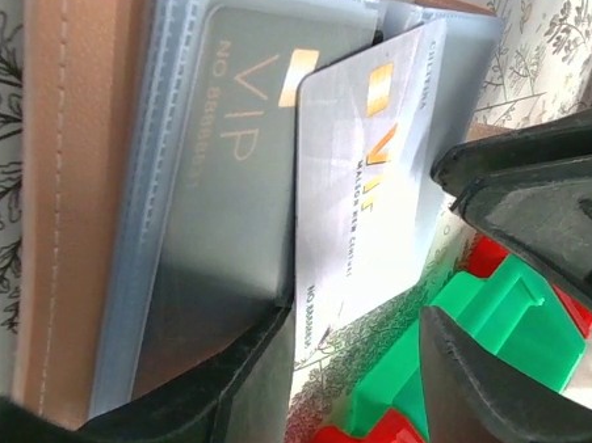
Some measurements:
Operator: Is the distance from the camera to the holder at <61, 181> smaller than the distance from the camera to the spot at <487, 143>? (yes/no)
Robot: Yes
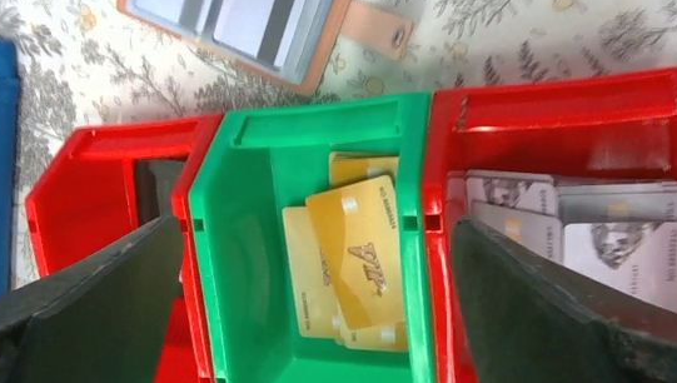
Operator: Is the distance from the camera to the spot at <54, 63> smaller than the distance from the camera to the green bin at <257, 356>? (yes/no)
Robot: No
